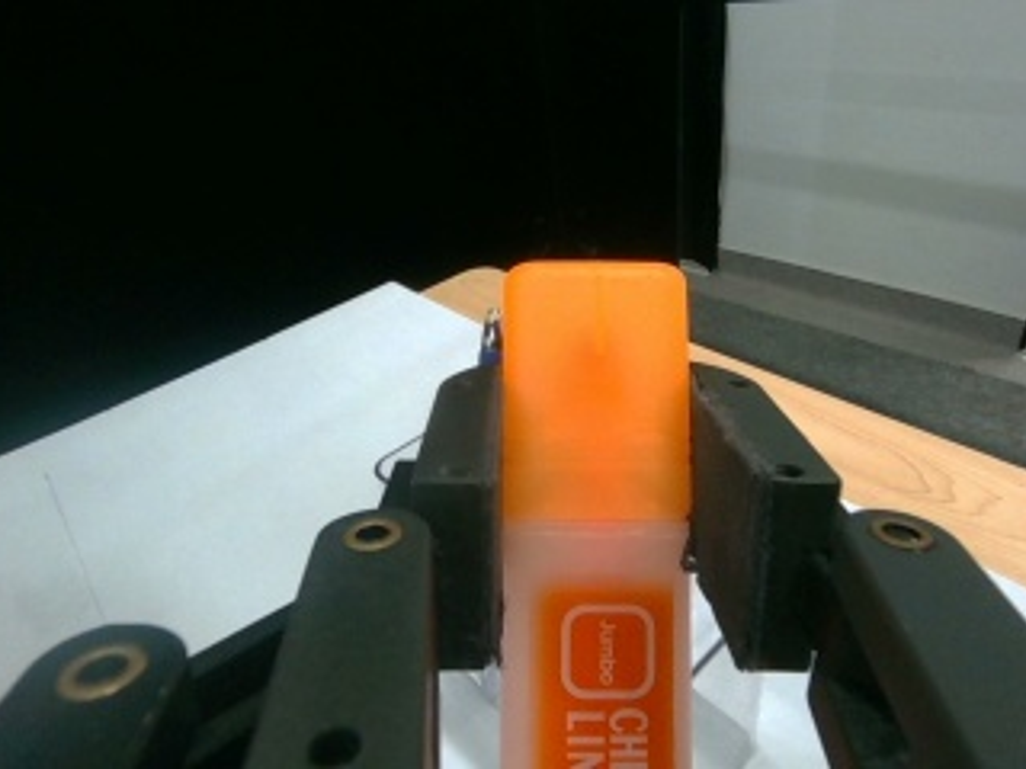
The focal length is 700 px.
distance camera to the translucent orange cap at (594, 312) - 94 mm
the orange highlighter at (594, 491) depth - 91 mm
gripper opening for the translucent orange cap at (594, 312) - 25 mm
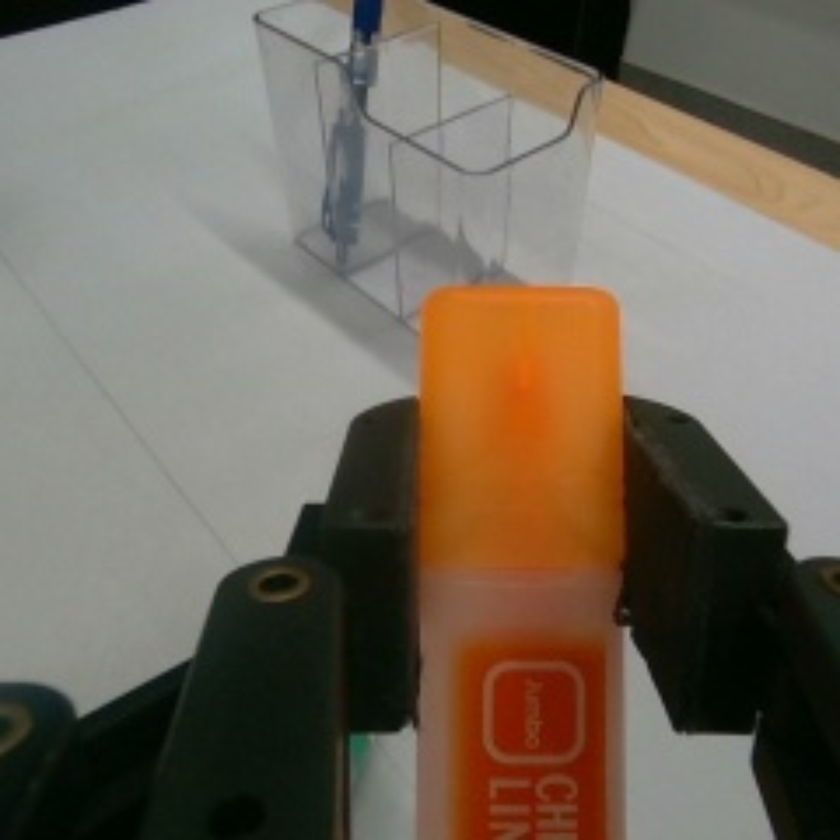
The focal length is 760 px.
distance camera to the translucent orange cap at (519, 341) - 96 mm
